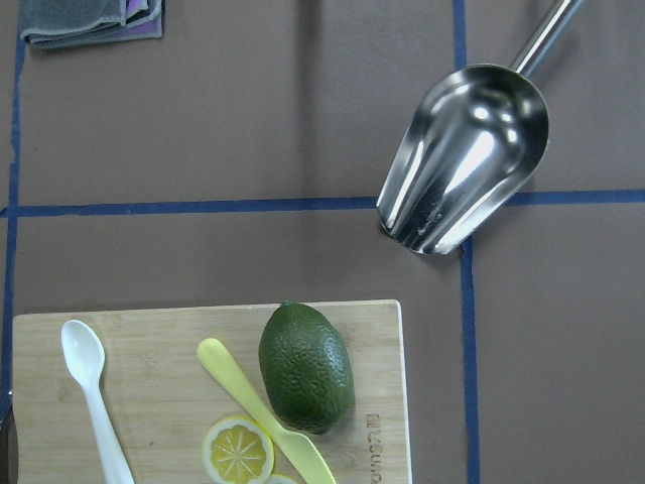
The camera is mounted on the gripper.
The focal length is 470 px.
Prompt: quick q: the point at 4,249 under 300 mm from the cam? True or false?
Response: false

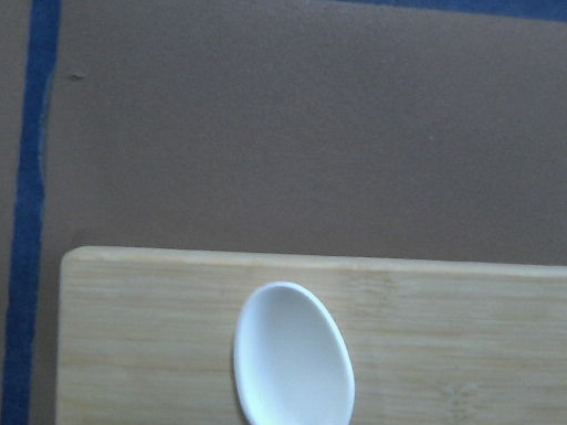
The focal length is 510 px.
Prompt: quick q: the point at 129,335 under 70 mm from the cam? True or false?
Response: false

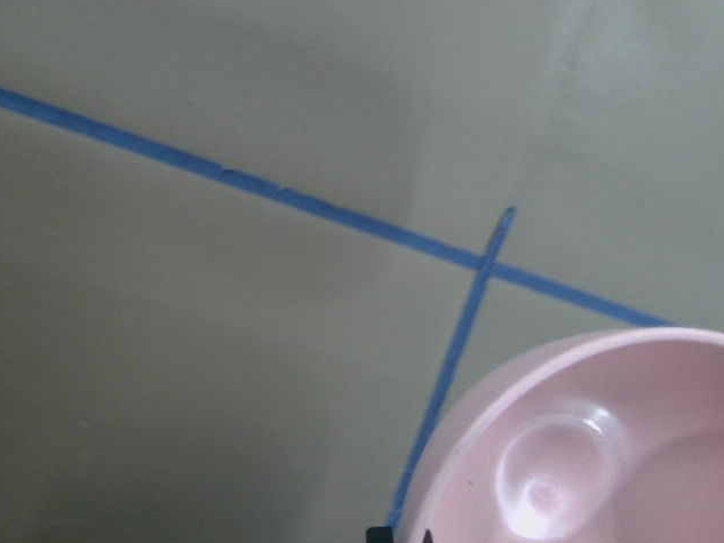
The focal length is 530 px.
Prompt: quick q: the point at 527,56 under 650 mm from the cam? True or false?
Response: true

